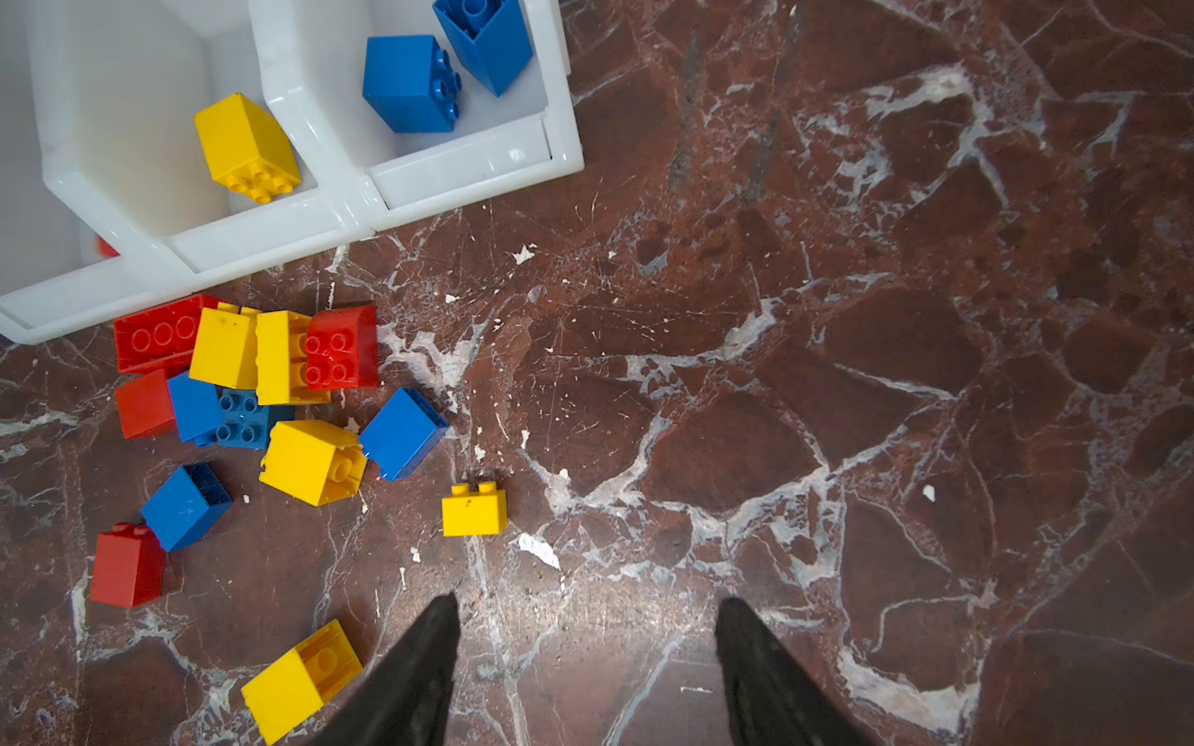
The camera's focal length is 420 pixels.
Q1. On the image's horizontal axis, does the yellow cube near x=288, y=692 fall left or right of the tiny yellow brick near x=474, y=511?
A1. left

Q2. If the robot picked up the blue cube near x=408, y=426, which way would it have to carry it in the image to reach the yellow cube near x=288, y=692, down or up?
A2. down

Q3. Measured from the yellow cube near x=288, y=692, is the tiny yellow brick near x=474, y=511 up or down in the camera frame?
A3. up

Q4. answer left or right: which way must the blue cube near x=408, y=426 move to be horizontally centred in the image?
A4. right

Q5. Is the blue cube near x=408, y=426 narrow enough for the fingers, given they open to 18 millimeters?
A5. nope

